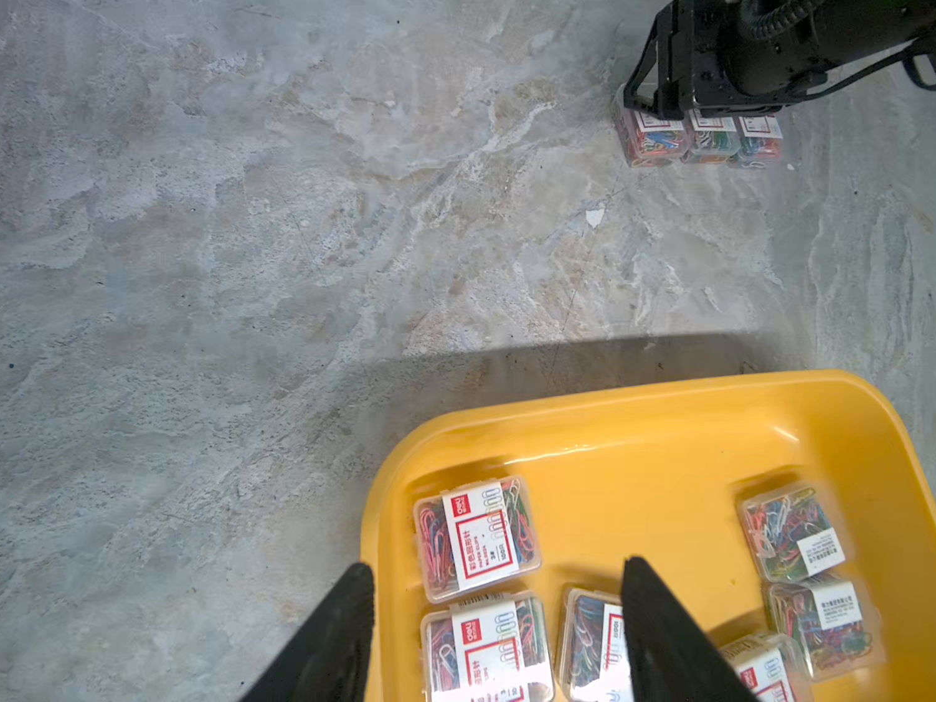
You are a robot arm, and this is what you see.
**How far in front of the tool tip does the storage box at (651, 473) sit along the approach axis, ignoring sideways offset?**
Around 0.163 m

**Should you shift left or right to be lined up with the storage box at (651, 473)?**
Right

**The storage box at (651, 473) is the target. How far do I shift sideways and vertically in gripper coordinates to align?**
Right by 0.109 m, down by 0.128 m

